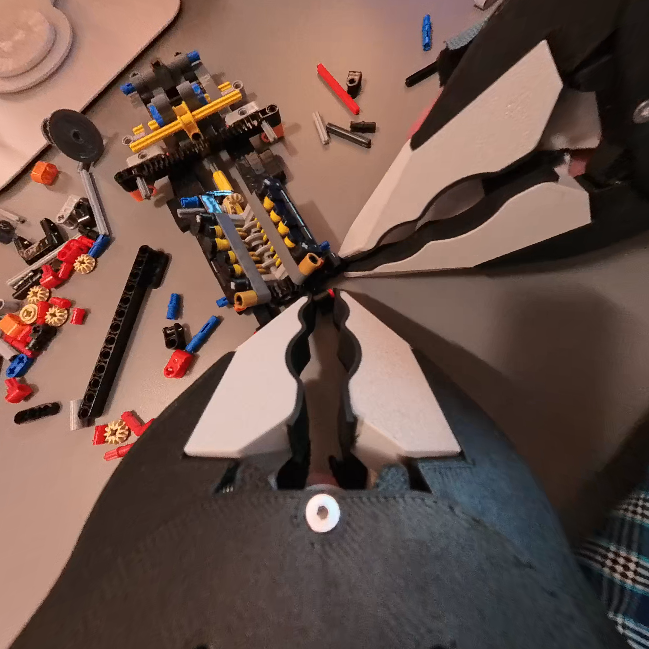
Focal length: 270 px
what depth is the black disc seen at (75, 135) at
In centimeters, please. 18.0
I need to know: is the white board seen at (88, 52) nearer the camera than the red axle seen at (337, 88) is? no
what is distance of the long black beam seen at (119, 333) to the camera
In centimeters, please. 15.5
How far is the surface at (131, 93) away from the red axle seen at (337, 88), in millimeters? 141
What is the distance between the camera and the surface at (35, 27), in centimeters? 20.9
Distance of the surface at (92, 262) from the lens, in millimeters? 172
